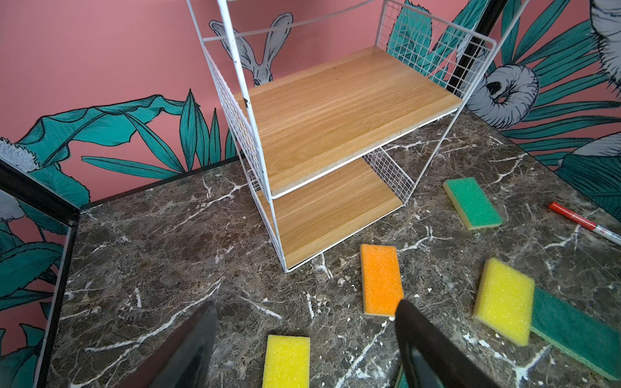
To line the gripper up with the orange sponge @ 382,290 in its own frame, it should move 14.4 cm to the right and 24.1 cm down.
